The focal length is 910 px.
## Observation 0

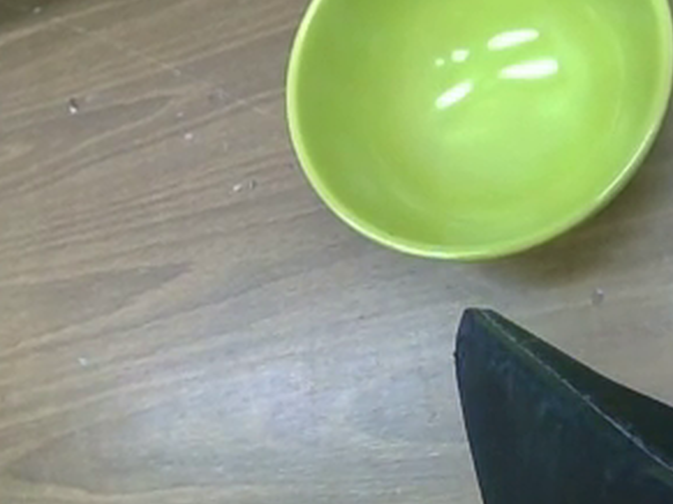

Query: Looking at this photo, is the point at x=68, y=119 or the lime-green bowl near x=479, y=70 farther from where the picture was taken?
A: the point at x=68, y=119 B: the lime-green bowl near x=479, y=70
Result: A
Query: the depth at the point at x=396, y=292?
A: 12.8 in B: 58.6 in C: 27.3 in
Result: A
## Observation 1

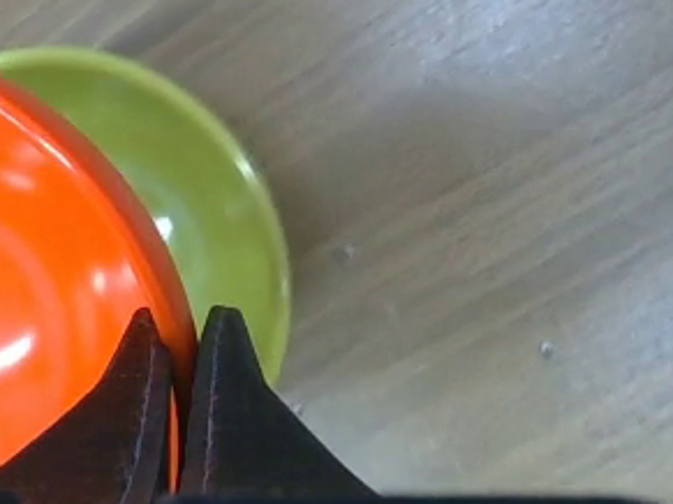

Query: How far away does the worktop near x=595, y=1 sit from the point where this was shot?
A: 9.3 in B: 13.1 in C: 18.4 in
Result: A
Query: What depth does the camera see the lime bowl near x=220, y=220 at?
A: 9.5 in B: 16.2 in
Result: A
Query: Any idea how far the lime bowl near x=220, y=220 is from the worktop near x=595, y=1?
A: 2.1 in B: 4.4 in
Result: B
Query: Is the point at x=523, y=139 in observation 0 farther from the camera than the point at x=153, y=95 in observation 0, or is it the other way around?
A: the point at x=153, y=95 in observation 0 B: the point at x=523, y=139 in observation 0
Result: A
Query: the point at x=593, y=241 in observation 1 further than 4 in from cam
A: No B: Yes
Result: B
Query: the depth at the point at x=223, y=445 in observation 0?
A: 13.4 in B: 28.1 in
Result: A
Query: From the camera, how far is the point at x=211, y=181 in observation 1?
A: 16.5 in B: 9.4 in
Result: B
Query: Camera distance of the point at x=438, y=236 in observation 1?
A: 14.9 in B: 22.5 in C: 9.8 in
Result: C
